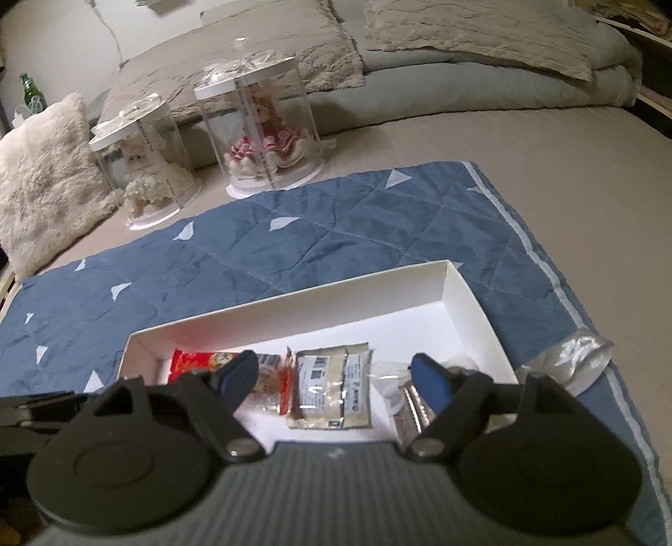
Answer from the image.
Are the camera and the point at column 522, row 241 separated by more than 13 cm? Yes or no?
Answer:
yes
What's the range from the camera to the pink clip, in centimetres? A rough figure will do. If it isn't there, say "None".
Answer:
None
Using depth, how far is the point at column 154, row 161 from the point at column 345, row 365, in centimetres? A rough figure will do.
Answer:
53
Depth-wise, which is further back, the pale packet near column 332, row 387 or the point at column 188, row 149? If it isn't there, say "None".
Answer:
point at column 188, row 149
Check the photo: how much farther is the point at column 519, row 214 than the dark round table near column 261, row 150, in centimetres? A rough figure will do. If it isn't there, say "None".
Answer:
None
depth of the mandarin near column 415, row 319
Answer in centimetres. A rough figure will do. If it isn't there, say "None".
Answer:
None
